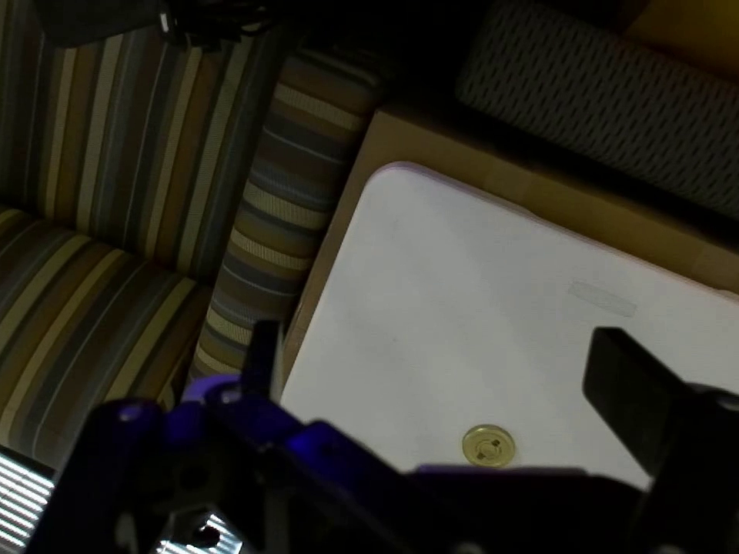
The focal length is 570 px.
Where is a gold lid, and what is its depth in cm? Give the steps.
Pixel: (489, 445)
Opposite edges: (463, 446), (514, 446)
Apparent span = 514 - 463 = 51 px
True span ~ 6.7 cm
Distance from the camera = focal length * true span / apparent span = 570 * 6.7 / 51 = 74.9 cm
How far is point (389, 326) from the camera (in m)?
0.72
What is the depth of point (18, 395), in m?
0.85
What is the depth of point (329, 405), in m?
0.79
